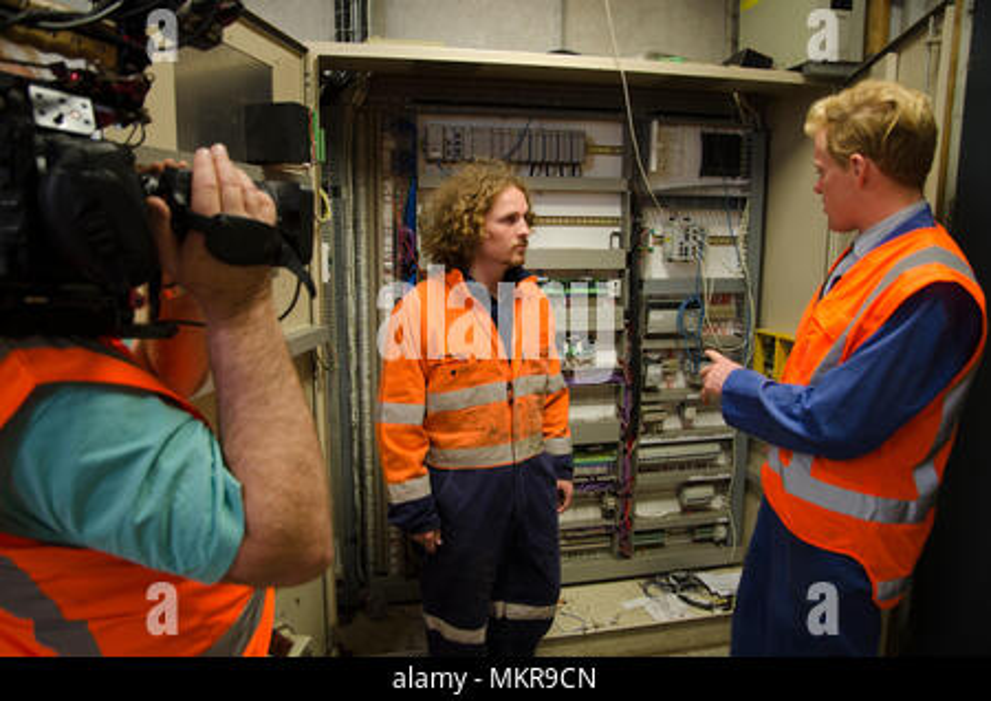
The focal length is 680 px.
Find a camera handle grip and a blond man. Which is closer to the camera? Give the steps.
Camera handle grip: at (247, 243), depth ~ 81.5 cm
Blond man: at (478, 422), depth ~ 170.8 cm
Comparison: 81.5 < 170.8
Closer to the camera: camera handle grip
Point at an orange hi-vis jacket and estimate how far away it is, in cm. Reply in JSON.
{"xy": [465, 389], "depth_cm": 170.5}
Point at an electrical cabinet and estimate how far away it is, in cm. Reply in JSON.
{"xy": [593, 265], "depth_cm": 241.3}
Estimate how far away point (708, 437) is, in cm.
262.1
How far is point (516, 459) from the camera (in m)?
1.75
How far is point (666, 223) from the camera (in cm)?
253.1
